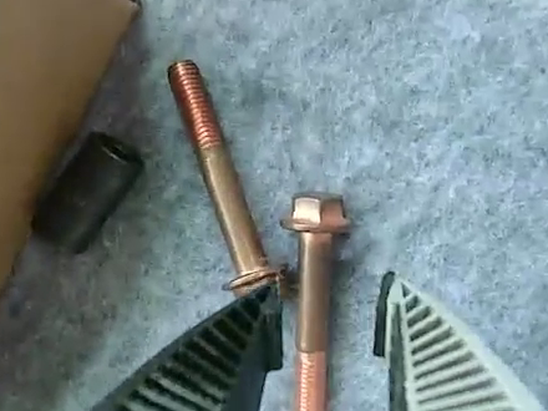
[request] the depth at the loose black sleeve located at (87, 191)?
[reply] 16.1 cm.
[request] Measure the point at (62, 254) to the loose black sleeve located at (87, 191), straight line.
[reply] 2.6 cm.
[request] What's the camera's distance to the point at (439, 278)?
[reply] 15.8 cm.
